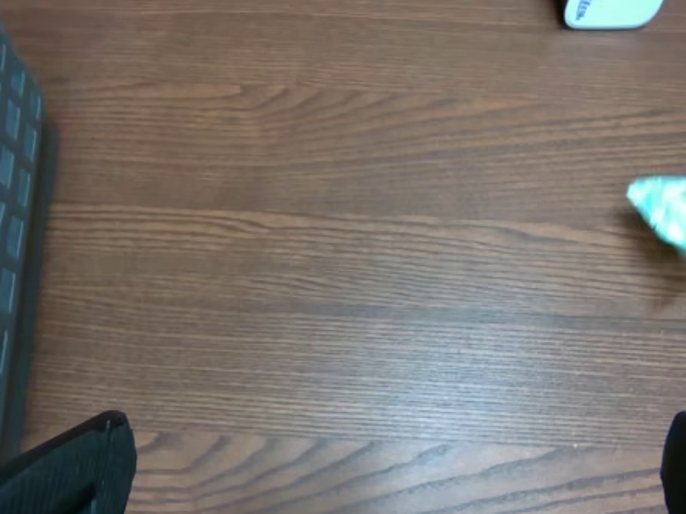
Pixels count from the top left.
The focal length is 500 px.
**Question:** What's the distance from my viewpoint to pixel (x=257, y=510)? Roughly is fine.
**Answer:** 307 millimeters.

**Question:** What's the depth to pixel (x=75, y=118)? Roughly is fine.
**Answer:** 437 millimeters.

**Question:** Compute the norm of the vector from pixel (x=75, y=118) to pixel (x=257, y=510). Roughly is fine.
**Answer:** 343 millimeters.

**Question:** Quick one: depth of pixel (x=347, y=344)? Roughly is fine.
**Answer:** 346 millimeters.

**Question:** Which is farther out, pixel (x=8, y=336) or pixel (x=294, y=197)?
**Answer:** Pixel (x=294, y=197).

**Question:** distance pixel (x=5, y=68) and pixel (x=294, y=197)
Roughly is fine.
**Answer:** 200 millimeters.

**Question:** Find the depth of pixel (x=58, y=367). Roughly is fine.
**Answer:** 350 millimeters.

